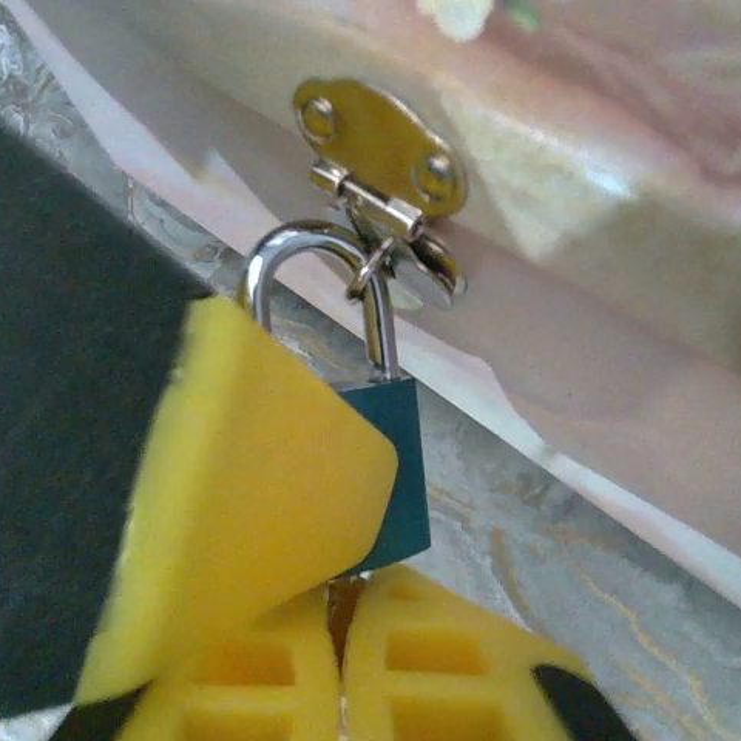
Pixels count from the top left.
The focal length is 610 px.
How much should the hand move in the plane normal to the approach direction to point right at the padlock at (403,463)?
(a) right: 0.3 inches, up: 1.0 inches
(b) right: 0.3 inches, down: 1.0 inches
a
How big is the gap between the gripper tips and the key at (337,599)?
0.6 inches.
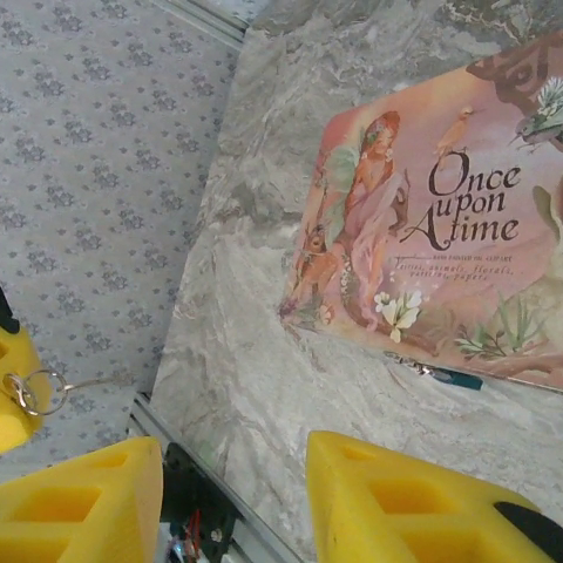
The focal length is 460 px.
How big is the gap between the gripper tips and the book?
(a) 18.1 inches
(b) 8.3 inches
b
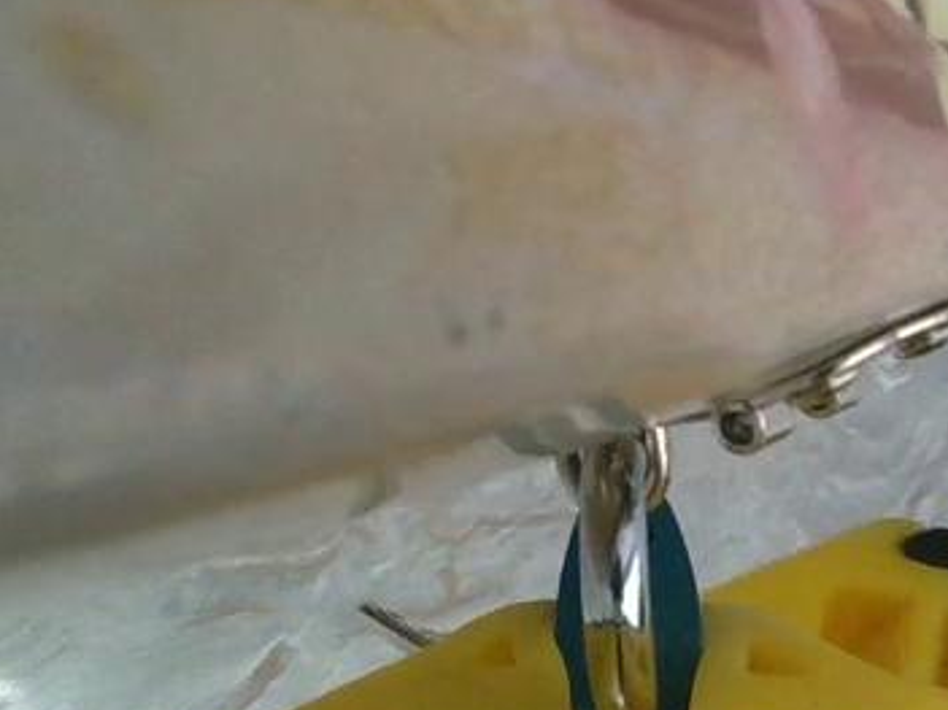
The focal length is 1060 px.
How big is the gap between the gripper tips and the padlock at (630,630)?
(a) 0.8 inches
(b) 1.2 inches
a
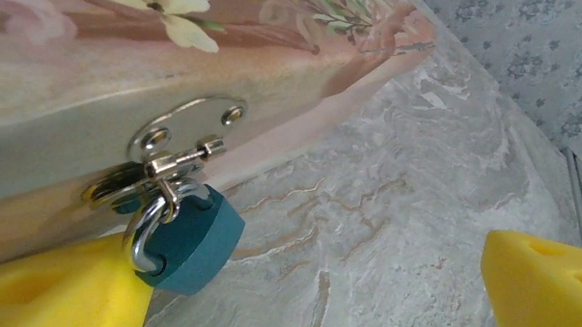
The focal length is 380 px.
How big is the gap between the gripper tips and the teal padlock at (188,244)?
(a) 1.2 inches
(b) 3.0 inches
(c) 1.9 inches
a
